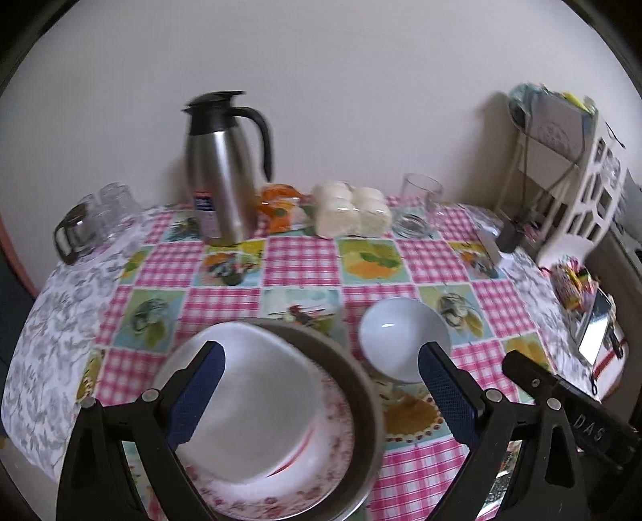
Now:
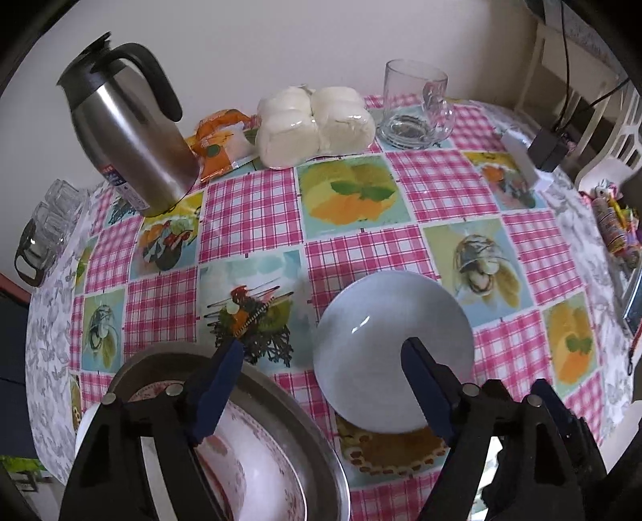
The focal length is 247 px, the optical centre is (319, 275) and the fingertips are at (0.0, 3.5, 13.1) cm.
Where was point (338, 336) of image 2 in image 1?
[365, 338]
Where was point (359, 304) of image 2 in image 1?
[382, 319]
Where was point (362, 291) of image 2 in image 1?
[385, 311]
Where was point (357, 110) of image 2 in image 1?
[382, 206]
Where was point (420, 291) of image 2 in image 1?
[424, 316]
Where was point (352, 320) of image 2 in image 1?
[376, 329]
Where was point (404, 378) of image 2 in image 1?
[418, 374]
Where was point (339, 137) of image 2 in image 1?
[368, 223]
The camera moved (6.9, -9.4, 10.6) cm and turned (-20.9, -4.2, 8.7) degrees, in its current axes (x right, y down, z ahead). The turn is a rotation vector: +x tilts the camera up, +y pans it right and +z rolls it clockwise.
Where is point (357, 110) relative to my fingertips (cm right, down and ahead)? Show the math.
Same point in image 1: (382, 206)
Lens distortion: too large to triangulate
Depth ~ 24.0 cm
Right of the camera ~ 4.4 cm
Down from the camera ~ -19.4 cm
Offset = (right, down, depth) - fingertips = (4.4, -19.4, 24.0) - (0.0, 3.5, 13.1) = (4.4, -22.9, 10.9) cm
Between the fingers? no
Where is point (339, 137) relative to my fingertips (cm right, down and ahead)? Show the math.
Same point in image 1: (368, 223)
Lens distortion: large, but it has little effect on this depth
Corrected for the turn = (368, 223) rotated by (20.9, 4.2, -8.7) degrees = (380, 104)
Disparity in x = 380 - 339 = 41 px
Pixels from centre = 380 - 319 = 61 px
Depth = (focal length * move right - pixels from centre * move ahead) / disparity = (247 * 6.9 - 61 * 10.6) / 41 = (1704.3 - 646.6) / 41 = 1057.7 / 41 = 25.8 cm
Right of the camera ~ 2.3 cm
Down from the camera ~ -16.3 cm
Offset = (right, down, depth) - fingertips = (2.3, -16.3, 25.8) - (0.0, 3.5, 13.1) = (2.3, -19.8, 12.7) cm
Between the fingers? no
